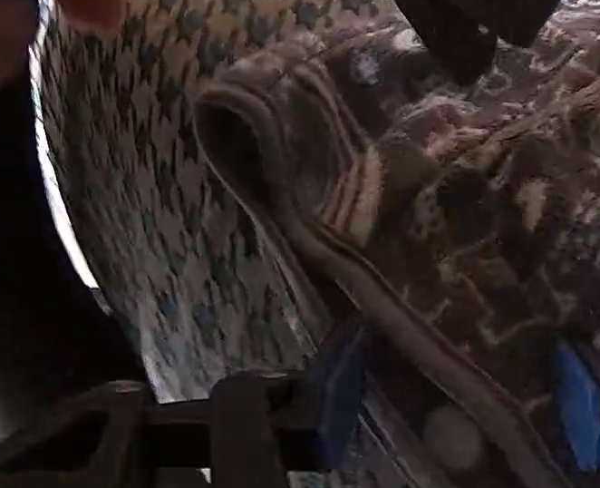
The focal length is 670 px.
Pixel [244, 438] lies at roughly 3.2 in from the camera.
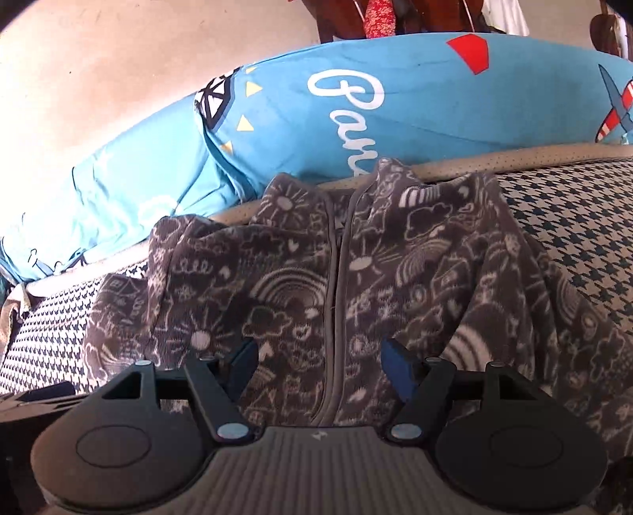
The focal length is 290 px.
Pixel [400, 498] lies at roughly 1.5 in from the camera.
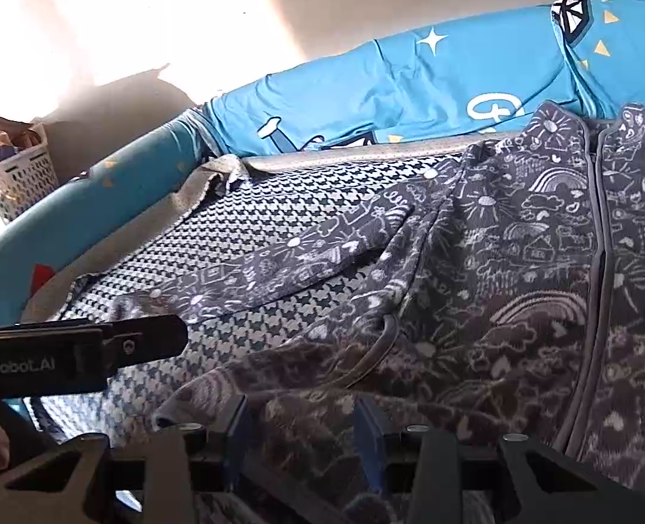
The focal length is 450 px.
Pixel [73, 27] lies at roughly 33.2 in from the camera.
